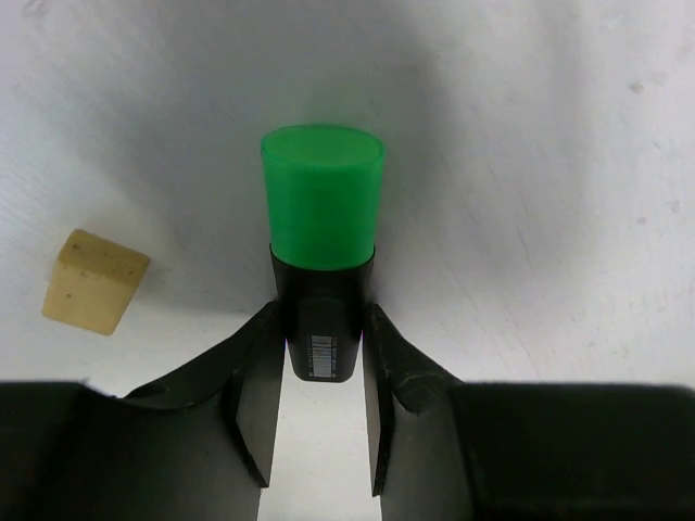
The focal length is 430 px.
Question: Point (x=484, y=27) — depth in cm? Use a full sentence.
Answer: Point (x=484, y=27) sits 8.1 centimetres from the camera.

Question: Which is closer: point (x=623, y=279), point (x=46, y=64)? Use a full sentence.
Answer: Looking at point (x=623, y=279) and point (x=46, y=64), the camera sits closer to point (x=46, y=64).

Question: How much deeper does point (x=639, y=295) sit in the image than point (x=575, y=191) in cm? Use a full sentence.
Answer: Subtracting the depth of point (x=575, y=191) from that of point (x=639, y=295) gives 3.2 centimetres.

Question: I'd like the distance from the camera to point (x=124, y=96). Measure in cm. Use a full sentence.
Answer: Relative to the camera, point (x=124, y=96) sits at a depth of 9.2 centimetres.

Question: From the camera, how far is point (x=601, y=237) in cm? Use a full sentence.
Answer: In this image, the depth of point (x=601, y=237) is roughly 12.2 centimetres.

Question: Judging from the image, how far is point (x=124, y=96) from point (x=46, y=64) in cm? Use a full sentence.
Answer: Measured point to point, point (x=124, y=96) and point (x=46, y=64) are 1.5 centimetres apart.

Question: Straight-line distance, point (x=639, y=295) to point (x=601, y=237) in cm? Use a full sentence.
Answer: The real-world distance between point (x=639, y=295) and point (x=601, y=237) is approximately 3.7 centimetres.

